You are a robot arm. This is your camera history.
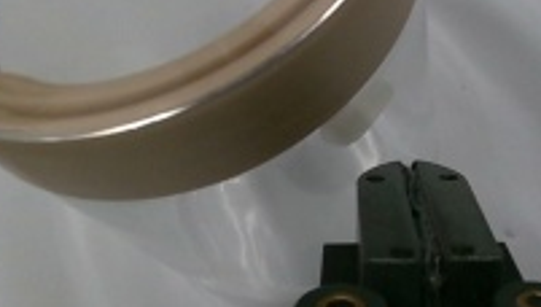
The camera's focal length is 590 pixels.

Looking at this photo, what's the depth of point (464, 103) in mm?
~160mm
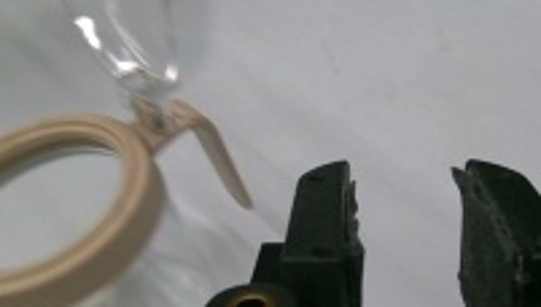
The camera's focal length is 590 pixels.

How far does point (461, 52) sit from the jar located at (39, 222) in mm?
~264mm
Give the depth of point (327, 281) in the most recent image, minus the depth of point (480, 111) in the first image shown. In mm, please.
-84mm
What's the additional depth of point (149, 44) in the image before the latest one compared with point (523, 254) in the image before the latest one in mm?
~68mm
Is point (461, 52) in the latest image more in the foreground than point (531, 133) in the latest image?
nope
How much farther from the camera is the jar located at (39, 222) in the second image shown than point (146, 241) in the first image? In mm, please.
161mm
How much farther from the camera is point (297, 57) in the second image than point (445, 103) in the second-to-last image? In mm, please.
228mm
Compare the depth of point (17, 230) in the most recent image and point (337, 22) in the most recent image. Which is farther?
point (337, 22) in the most recent image
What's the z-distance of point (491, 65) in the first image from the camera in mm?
~163mm
